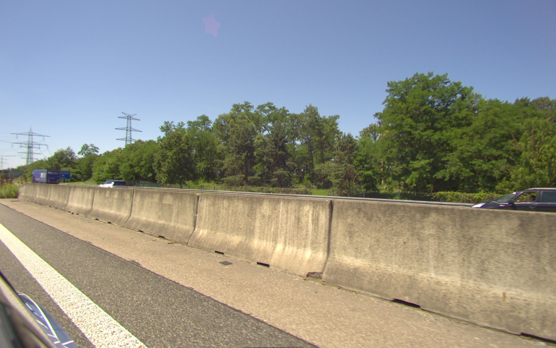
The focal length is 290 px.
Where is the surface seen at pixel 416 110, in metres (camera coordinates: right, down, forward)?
(27.57, -11.74, 55.65)

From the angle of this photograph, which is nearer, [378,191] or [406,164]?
[406,164]

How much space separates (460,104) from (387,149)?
15.5m

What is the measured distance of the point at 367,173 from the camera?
194ft

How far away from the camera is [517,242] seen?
2916mm

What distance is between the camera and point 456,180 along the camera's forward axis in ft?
166

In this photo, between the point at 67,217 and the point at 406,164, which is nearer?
the point at 67,217

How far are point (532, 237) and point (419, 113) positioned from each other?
71295 millimetres

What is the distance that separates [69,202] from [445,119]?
6009cm

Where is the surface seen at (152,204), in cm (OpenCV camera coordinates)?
(-337, 85, 802)

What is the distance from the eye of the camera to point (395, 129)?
54941 mm

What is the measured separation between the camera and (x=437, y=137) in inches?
2062

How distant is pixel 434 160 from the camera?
53376 mm

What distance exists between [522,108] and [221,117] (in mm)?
62997

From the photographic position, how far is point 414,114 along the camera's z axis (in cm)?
5533

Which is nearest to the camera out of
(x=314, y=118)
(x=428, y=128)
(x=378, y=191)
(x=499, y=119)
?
(x=499, y=119)

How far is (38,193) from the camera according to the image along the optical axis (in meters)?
17.7

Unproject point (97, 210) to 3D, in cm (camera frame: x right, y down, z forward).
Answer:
(-657, 136, 1076)

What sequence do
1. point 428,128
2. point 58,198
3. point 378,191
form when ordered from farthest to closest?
point 378,191 > point 428,128 > point 58,198

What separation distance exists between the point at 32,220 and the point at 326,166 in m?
64.2

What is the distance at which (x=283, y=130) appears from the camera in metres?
64.7

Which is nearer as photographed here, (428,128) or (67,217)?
(67,217)

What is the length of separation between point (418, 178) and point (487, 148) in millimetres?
11243
